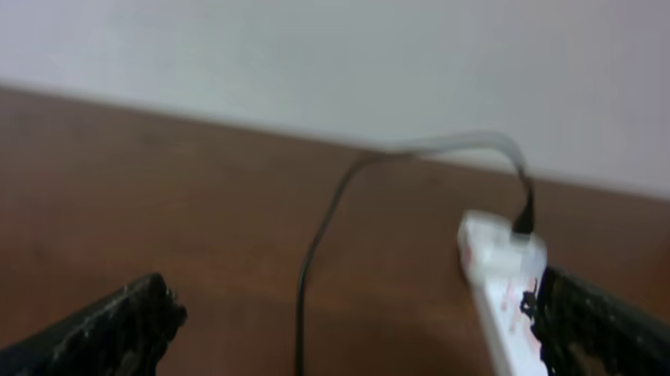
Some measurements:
Going 100 mm along the direction the fingers point: short of the socket @ <501, 289> still?
Yes.

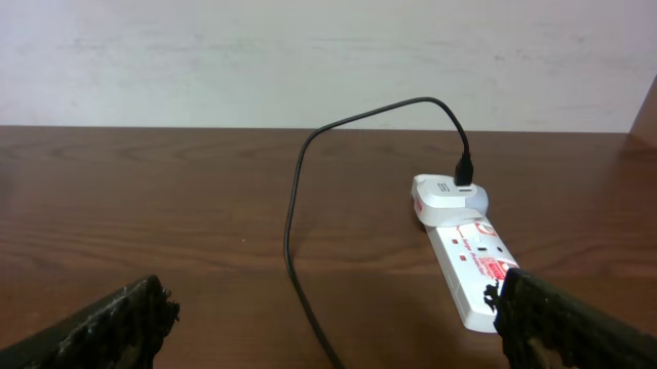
Going 400 mm along the direction the fingers point: short of the socket @ <477, 260> still?
No.

